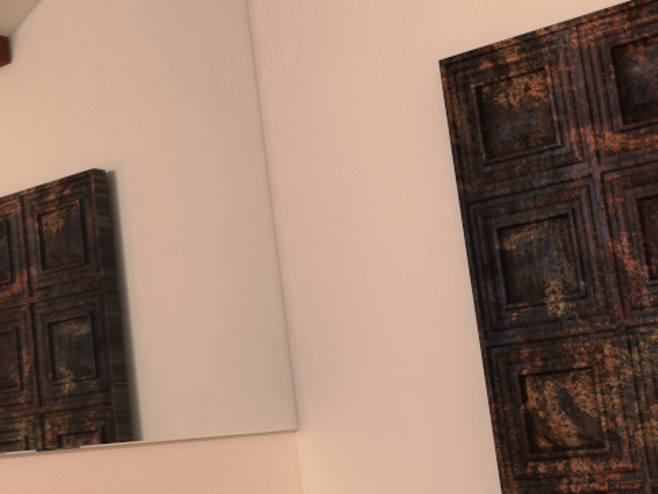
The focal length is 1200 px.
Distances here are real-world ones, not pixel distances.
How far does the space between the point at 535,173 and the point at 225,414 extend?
0.87m

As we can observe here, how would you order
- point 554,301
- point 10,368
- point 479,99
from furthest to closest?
point 479,99 > point 554,301 > point 10,368

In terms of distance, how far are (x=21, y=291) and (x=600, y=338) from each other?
115 cm

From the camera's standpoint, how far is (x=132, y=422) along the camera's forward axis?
97.3 inches

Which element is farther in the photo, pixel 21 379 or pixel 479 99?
pixel 479 99

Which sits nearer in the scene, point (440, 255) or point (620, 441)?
point (620, 441)

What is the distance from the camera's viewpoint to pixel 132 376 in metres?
2.50

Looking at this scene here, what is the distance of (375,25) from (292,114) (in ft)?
1.01

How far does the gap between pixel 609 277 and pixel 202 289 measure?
912 mm

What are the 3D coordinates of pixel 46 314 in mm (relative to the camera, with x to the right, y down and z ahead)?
(-552, 132, 2350)

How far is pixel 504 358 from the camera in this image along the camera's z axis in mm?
2528

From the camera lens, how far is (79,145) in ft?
8.29

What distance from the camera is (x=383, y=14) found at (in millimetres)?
2879

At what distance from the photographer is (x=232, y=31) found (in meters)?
3.05

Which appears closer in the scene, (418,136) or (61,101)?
(61,101)

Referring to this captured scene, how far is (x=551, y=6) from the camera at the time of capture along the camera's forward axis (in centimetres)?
262

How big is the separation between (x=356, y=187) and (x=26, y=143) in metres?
0.81

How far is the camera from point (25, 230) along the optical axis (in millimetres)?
2354

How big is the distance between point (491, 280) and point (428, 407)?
35cm

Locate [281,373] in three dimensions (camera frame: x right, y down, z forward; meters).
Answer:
(-0.11, 0.31, 2.90)

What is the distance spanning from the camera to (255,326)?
112 inches

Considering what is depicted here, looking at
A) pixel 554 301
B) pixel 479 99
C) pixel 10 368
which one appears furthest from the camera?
pixel 479 99

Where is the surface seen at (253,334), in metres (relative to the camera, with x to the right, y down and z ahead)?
(-0.18, 0.21, 2.84)
